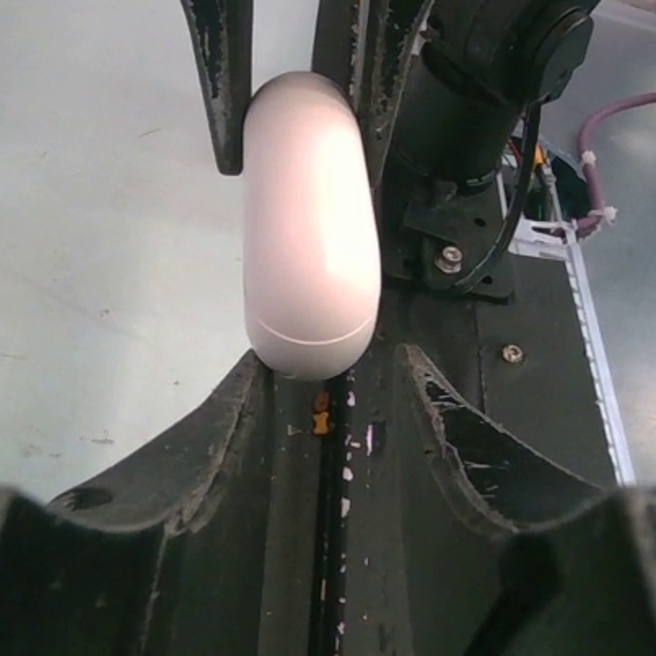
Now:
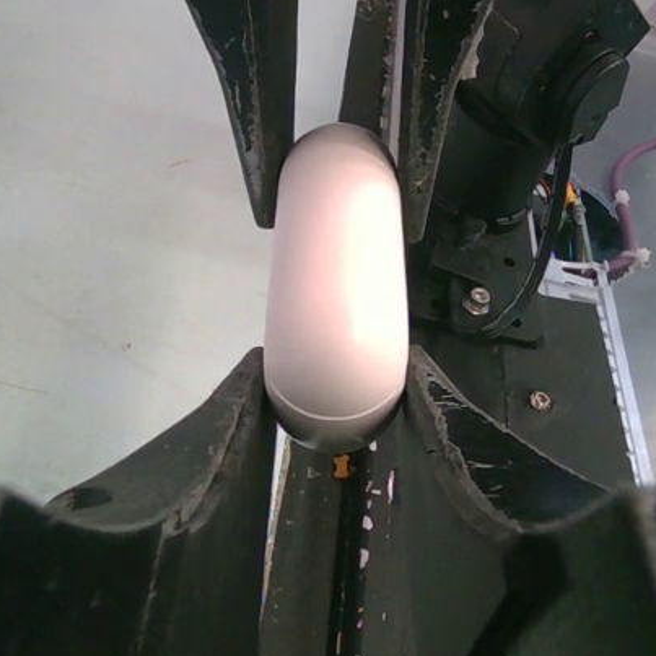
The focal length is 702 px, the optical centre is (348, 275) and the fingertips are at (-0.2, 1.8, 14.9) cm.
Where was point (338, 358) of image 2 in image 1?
[313, 288]
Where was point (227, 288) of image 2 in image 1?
[203, 254]
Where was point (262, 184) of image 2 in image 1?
[228, 131]
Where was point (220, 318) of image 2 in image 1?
[197, 282]
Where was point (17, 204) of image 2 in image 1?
out of view
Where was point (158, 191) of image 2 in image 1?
[131, 161]
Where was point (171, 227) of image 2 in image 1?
[145, 195]
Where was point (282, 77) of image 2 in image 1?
[244, 20]
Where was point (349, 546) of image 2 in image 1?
[330, 497]
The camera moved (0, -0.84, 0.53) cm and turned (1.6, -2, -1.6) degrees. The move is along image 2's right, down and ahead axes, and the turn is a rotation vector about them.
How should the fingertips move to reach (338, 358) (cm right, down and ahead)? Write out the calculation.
Match in image 1: (313, 288)
Lens distortion: small
Corrected for the turn = (313, 288) rotated by (-1.6, 2, 1.6) degrees = (337, 307)
Shift in y = 307 − 358 = -51 px
Pixels from centre = 307 − 275 = 32 px
Depth = (focal length × move down − pixels from centre × move ahead) ÷ shift = (702 × (-0.84) − 32 × 0.53) ÷ (-51) = (-589.68 − 16.96) ÷ (-51) = -606.64 ÷ (-51) = 11.9 cm
Right of the camera = (x − centre x) × depth ÷ focal length = (338 − 348) × 11.9 ÷ 702 = -0.2 cm
Down from the camera = (y − centre y) × depth ÷ focal length = (358 − 275) × 11.9 ÷ 702 = 1.4 cm
Offset = (right, down, depth) − fingertips = (-0.2, 1.4, 11.9) − (-0.2, 1.8, 14.9) = (0.0, -0.4, -3.0) cm
Between the fingers? no
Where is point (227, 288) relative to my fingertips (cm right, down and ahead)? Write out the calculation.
Match in image 1: (203, 254)
Lens distortion: small
Corrected for the turn = (203, 254) rotated by (-1.6, 2, 1.6) degrees = (229, 270)
Shift in y = 270 − 288 = -18 px
Pixels from centre = 270 − 275 = -5 px
Depth = (focal length × move down − pixels from centre × move ahead) ÷ shift = (702 × (-0.84) − (-5) × 0.53) ÷ (-18) = (-589.68 − (-2.65)) ÷ (-18) = -587.03 ÷ (-18) = 32.6 cm
Right of the camera = (x − centre x) × depth ÷ focal length = (227 − 348) × 32.6 ÷ 702 = -5.6 cm
Down from the camera = (y − centre y) × depth ÷ focal length = (288 − 275) × 32.6 ÷ 702 = 0.6 cm
Offset = (right, down, depth) − fingertips = (-5.6, 0.6, 32.6) − (-0.2, 1.8, 14.9) = (-5.4, -1.2, 17.7) cm
Between the fingers? no
